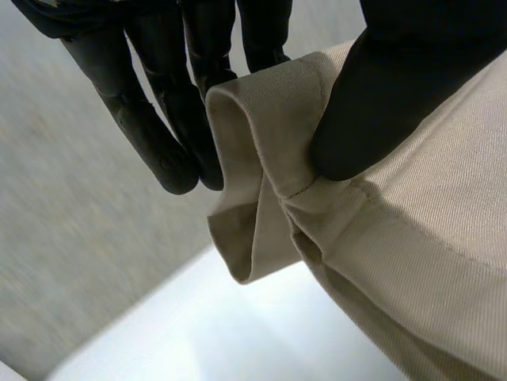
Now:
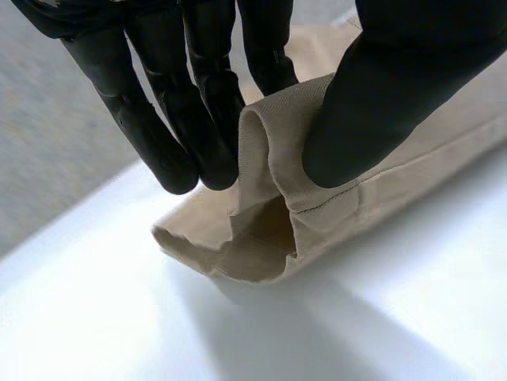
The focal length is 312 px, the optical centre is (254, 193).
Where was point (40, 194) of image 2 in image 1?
[113, 294]
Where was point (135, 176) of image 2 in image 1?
[191, 279]
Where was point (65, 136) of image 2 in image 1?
[136, 246]
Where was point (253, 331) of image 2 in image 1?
out of view
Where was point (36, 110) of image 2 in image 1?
[117, 228]
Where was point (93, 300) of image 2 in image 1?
out of view
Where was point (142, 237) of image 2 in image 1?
[209, 350]
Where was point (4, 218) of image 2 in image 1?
[84, 316]
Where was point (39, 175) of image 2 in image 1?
[114, 279]
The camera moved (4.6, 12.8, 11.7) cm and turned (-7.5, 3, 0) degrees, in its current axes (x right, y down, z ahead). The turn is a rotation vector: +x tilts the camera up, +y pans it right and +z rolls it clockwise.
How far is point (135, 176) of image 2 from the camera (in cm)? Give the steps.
Same point in image 1: (191, 279)
Lens distortion: small
With the camera's turn undone = (191, 279) rotated by (7.5, -3, 0) degrees = (176, 237)
Disparity in y = 237 - 176 = 61 px
Pixels from centre = 237 - 193 = 44 px
Depth = (focal length · move down - pixels from centre · move ahead) / disparity = (312 · 12.8 - 44 · 11.7) / 61 = (3993.6 - 514.8) / 61 = 3478.8 / 61 = 57.0 cm
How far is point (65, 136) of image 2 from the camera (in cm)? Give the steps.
Same point in image 1: (136, 246)
Lens distortion: small
With the camera's turn undone = (136, 246) rotated by (7.5, -3, 0) degrees = (119, 205)
Disparity in y = 205 - 136 = 69 px
Pixels from centre = 205 - 193 = 12 px
Depth = (focal length · move down - pixels from centre · move ahead) / disparity = (312 · 12.8 - 12 · 11.7) / 69 = (3993.6 - 140.4) / 69 = 3853.2 / 69 = 55.8 cm
